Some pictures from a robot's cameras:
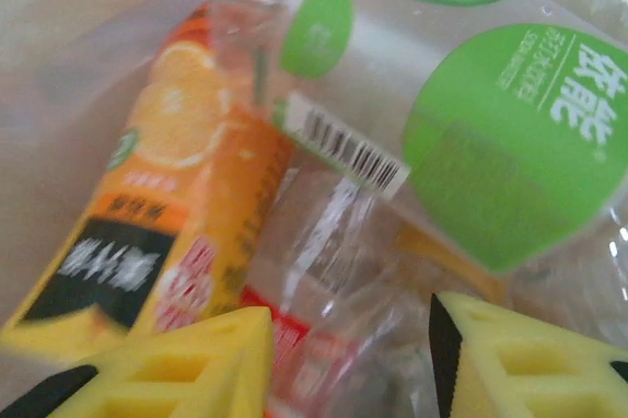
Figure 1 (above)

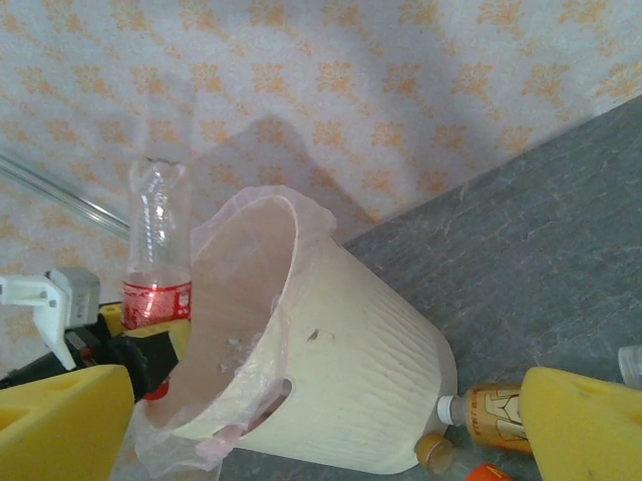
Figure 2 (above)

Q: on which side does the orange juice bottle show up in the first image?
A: left
